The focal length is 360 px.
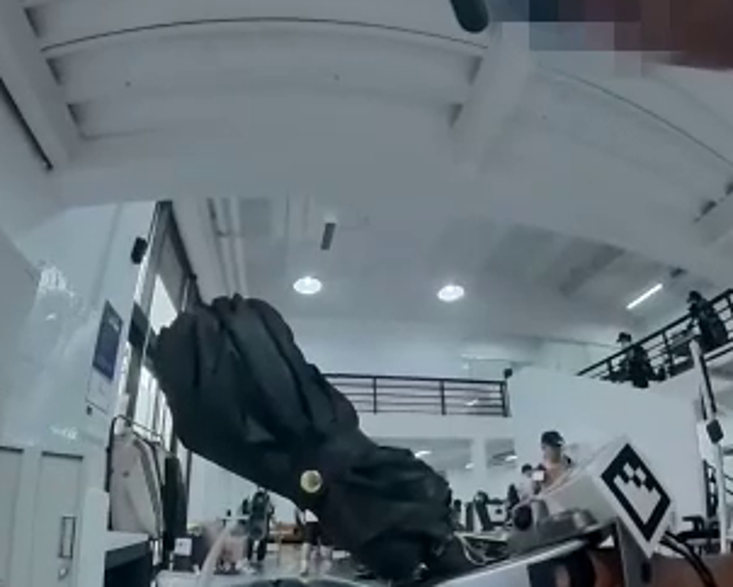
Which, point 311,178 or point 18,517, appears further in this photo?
point 311,178

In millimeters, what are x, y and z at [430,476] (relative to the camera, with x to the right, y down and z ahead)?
(41, 102, 197)

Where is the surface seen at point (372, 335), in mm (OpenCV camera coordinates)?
(126, 786, 7048)

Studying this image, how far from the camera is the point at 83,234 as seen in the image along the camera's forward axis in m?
1.730

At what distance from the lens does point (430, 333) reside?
728.0cm

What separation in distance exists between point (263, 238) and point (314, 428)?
217.60 inches

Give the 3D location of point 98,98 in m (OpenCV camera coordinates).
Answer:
(-1.127, -0.993, 1.400)

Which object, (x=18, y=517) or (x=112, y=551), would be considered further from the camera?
(x=112, y=551)

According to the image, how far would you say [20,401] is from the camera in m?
0.692

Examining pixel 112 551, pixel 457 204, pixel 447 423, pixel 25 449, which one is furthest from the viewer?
pixel 447 423

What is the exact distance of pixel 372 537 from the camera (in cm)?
17.2

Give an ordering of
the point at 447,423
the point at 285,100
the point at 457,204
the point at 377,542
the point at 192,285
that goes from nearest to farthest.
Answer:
the point at 377,542 < the point at 285,100 < the point at 457,204 < the point at 192,285 < the point at 447,423

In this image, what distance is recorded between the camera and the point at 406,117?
179.0cm

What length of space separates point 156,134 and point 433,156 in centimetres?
131.3

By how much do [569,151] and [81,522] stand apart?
2.506 meters

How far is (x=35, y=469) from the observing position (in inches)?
20.32

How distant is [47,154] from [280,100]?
1091 mm

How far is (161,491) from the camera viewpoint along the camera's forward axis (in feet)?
6.177

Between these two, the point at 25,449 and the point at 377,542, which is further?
the point at 25,449

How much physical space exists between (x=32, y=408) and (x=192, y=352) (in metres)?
1.049

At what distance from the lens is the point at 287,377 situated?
0.671 feet

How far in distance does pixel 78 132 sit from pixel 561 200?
7.849ft

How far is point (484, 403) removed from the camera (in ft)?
22.654
